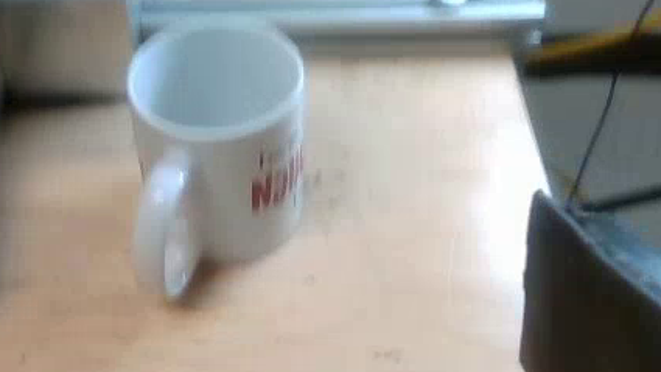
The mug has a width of 7.6 cm.
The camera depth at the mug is 40.5 cm.
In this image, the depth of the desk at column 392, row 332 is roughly 43.3 cm.
